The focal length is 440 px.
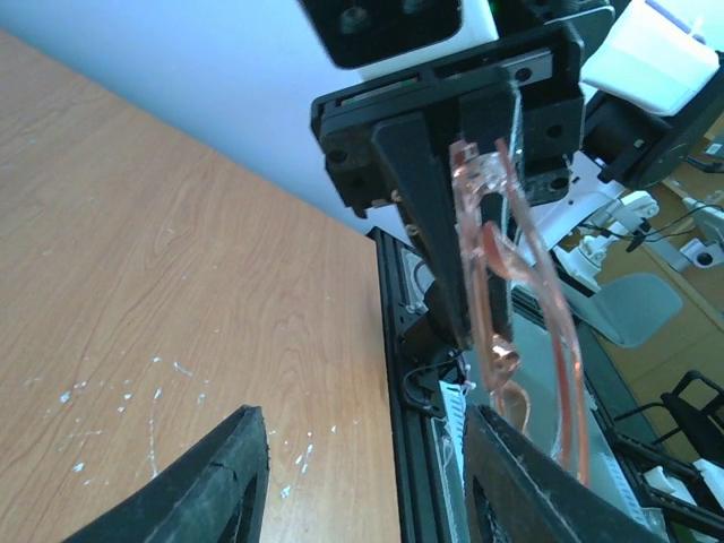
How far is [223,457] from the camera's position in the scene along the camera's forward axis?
0.072 metres

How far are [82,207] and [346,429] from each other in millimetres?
369

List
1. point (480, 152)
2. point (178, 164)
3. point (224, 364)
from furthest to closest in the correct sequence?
point (178, 164) > point (224, 364) > point (480, 152)

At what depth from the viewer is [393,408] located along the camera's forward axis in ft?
1.771

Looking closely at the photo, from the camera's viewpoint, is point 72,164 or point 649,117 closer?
point 649,117

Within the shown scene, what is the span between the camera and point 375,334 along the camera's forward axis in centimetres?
62.5

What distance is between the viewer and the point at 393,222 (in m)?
0.874

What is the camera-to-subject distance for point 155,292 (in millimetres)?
450

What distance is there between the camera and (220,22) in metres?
0.656

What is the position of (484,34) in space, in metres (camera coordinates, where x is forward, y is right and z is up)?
(0.158, 0.045, 0.086)

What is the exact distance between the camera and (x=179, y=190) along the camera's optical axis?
586 millimetres

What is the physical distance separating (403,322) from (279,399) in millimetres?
273

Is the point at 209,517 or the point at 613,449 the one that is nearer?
the point at 209,517

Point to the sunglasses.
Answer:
(473,249)

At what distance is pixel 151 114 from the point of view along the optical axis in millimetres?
674

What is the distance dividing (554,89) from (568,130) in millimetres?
17

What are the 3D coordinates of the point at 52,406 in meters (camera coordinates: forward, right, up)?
(0.323, -0.225, -0.099)
